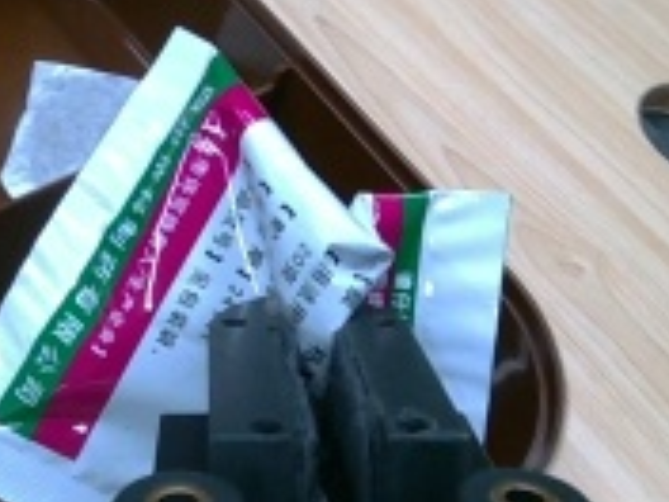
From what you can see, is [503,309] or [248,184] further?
[503,309]

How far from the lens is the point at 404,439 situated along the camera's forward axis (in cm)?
7.4

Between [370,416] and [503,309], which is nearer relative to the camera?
[370,416]

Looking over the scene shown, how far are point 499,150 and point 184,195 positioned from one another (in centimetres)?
23.1

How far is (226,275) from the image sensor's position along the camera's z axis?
0.351 feet

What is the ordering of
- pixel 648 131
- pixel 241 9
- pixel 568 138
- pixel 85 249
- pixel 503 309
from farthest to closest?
pixel 648 131
pixel 568 138
pixel 241 9
pixel 503 309
pixel 85 249

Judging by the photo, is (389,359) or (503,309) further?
(503,309)

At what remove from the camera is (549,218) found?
308 millimetres

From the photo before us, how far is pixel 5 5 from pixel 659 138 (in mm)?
261

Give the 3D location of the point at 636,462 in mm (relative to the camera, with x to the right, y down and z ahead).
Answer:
(92, 66, 263)

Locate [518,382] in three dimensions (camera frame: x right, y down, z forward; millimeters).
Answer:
(44, 32, 205)

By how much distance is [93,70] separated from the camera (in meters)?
0.271

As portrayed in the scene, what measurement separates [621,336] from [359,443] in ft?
0.748

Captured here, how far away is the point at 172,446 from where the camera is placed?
3.30 inches

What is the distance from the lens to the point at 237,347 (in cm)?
9.1

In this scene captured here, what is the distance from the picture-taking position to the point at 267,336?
0.094 meters

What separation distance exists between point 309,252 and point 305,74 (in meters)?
0.139

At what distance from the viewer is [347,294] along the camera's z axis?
0.097 meters

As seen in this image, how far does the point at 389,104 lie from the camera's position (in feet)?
1.047

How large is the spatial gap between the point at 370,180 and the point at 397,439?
0.508 feet

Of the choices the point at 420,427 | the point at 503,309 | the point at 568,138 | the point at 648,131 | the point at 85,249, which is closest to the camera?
the point at 420,427

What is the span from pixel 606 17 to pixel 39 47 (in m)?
0.239

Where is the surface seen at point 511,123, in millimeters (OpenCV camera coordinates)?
(66, -48, 329)
